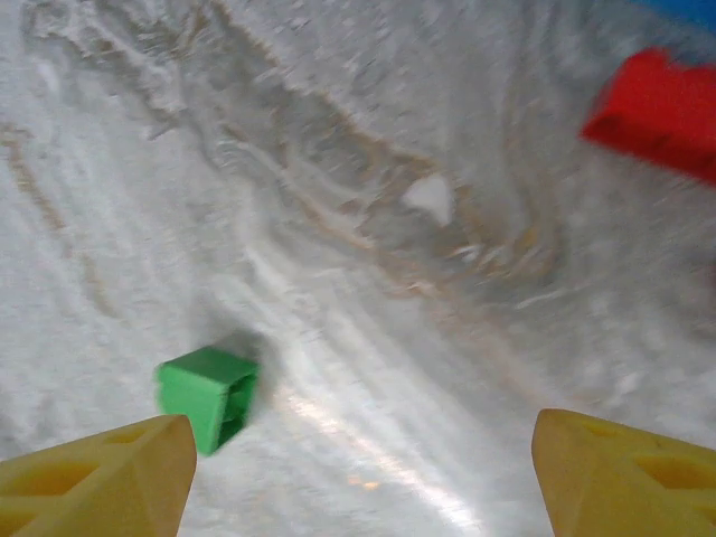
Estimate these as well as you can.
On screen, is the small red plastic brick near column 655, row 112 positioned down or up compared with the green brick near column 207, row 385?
Up.
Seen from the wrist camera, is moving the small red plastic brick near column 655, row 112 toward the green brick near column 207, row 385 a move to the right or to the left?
Left.
